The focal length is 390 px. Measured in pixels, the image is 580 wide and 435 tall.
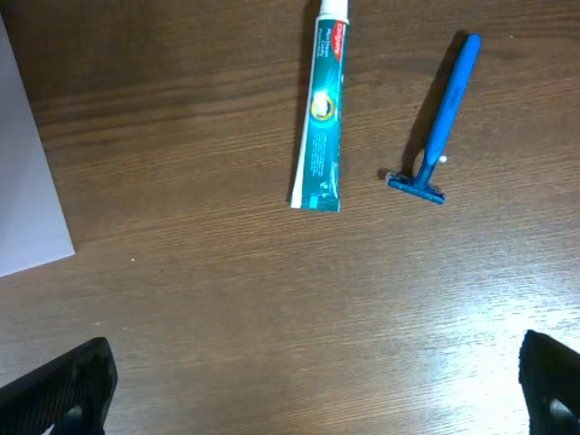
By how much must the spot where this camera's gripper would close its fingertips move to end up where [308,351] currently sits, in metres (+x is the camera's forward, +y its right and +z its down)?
(0.198, 0.011, 0.065)

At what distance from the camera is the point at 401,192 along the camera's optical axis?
0.910 feet

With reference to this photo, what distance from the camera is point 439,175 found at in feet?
0.902

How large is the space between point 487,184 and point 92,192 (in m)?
0.286

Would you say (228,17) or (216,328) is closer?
(228,17)

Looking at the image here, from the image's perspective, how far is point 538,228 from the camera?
274 millimetres

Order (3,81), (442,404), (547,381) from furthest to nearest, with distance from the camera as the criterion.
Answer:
(442,404)
(3,81)
(547,381)

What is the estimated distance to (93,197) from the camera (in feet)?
0.956

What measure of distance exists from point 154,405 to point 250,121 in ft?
0.747

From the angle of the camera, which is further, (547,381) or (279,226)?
(279,226)

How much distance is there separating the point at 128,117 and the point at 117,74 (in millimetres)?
31

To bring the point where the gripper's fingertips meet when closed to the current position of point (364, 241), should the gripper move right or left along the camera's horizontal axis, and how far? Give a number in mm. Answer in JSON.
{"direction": "right", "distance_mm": 51}

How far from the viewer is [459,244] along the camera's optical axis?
0.278m

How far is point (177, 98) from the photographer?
0.281m

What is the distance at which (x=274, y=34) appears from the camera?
273mm

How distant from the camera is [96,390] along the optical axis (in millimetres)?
85

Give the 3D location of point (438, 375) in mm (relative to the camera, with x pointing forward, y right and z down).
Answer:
(288, 111, 118)

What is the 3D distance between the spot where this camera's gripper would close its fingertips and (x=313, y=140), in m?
0.190

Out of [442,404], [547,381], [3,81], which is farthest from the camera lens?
[442,404]

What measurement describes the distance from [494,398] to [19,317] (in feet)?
1.197

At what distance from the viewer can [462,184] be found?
0.274 metres

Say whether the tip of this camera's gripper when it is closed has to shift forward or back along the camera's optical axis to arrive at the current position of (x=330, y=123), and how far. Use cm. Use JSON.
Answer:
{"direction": "forward", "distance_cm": 16.5}

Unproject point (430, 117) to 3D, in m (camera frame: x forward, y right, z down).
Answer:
(0.272, 0.099, -0.070)

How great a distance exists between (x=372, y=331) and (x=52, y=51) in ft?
1.011

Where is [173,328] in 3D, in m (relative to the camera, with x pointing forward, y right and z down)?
(0.297, -0.087, 0.083)

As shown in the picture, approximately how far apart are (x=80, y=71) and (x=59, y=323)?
0.188 metres
